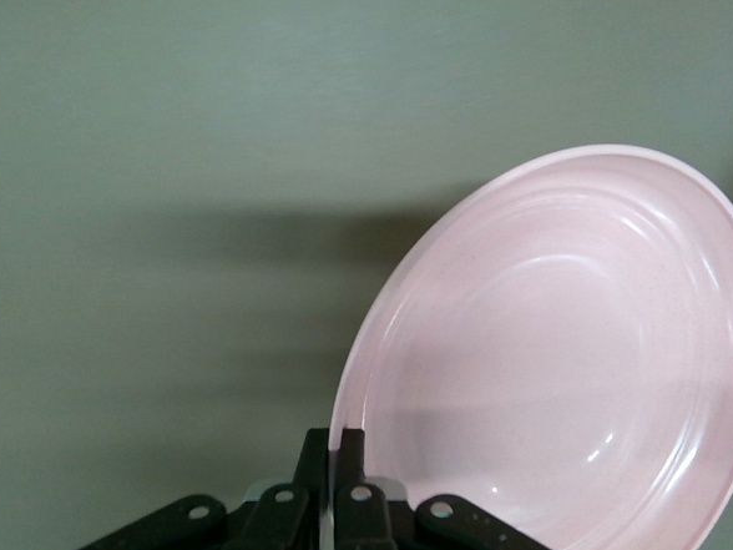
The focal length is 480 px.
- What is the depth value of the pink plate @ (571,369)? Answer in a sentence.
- The pink plate @ (571,369) sits about 16.6 centimetres away.
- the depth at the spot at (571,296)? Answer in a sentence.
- It's roughly 15.9 centimetres from the lens.
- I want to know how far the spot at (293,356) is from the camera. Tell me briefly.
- Around 28.7 centimetres.
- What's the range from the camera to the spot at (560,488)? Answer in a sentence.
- It's roughly 17.6 centimetres from the lens.
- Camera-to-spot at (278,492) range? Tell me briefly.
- Close to 11.8 centimetres.
